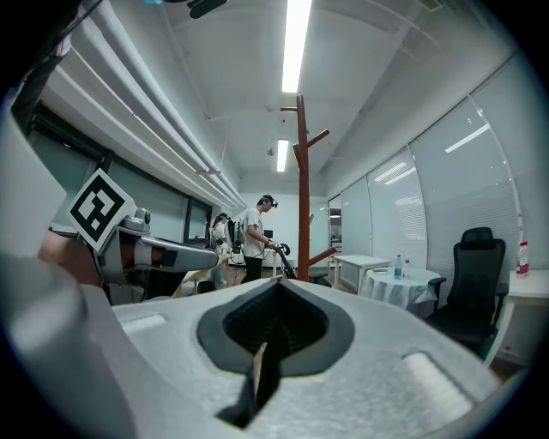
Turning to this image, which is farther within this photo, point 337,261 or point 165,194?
point 337,261

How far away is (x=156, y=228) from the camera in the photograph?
5.192 ft

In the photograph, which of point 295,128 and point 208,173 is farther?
point 295,128

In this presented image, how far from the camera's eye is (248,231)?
1785mm

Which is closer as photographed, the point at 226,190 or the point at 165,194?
the point at 165,194

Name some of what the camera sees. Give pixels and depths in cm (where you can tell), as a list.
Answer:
- brown coat rack (304, 197): 39.5 cm
- black office chair (473, 284)

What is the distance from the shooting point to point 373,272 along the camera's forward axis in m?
1.17

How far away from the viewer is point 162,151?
3.883 feet

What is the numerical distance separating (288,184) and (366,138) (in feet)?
9.19

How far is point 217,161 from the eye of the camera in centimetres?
269.8

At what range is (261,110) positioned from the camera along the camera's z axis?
1.98m

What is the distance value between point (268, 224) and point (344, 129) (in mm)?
3385

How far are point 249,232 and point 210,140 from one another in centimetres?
207.7

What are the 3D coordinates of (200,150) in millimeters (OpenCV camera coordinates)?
(-913, -773, 1317)

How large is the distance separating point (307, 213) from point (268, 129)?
279.0cm

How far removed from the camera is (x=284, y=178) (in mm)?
4525

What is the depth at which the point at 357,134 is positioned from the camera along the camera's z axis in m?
2.50

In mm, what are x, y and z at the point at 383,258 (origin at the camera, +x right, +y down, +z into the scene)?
(1799, 735, 1788)
